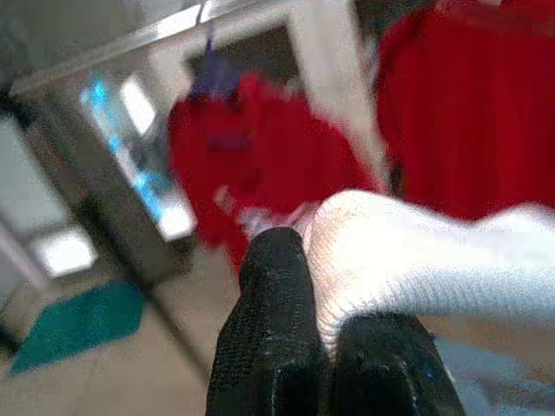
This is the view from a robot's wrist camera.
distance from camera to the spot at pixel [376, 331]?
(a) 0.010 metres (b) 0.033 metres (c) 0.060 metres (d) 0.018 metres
c
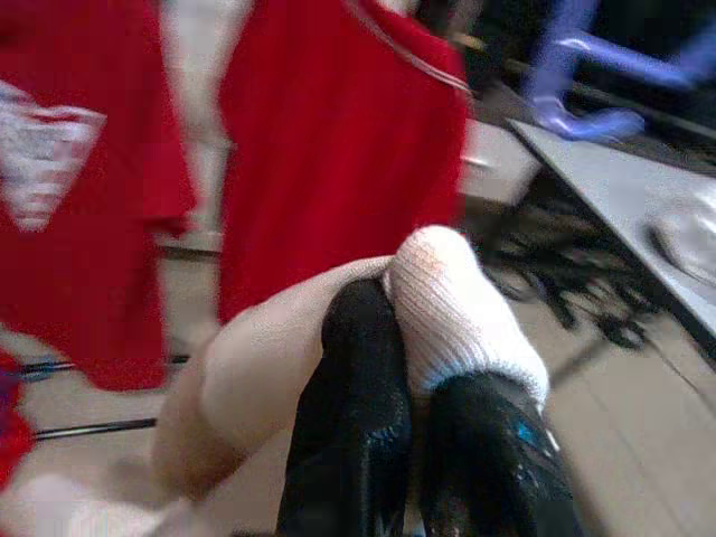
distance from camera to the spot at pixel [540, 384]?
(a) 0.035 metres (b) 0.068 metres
b
